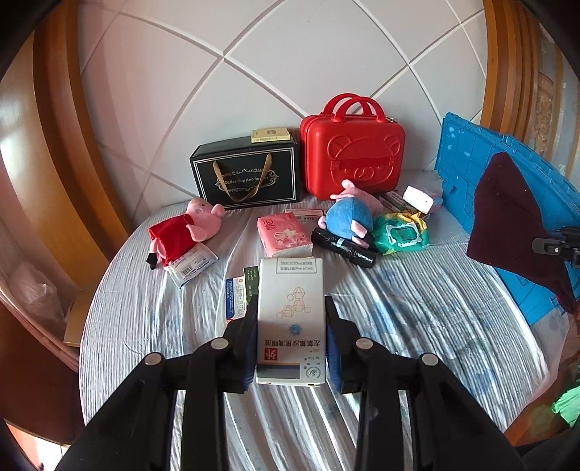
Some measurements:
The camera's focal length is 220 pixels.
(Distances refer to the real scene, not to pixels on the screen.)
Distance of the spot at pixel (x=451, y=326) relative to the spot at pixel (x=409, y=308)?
Approximately 0.101 meters.

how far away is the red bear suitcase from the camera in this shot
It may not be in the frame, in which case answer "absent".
Approximately 0.517 meters.

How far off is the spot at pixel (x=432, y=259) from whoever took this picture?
Approximately 0.456 meters.

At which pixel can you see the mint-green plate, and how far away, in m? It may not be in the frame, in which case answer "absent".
absent

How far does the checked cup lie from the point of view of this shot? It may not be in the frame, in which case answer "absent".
absent

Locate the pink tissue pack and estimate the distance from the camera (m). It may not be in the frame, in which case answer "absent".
(x=283, y=236), 0.454 meters

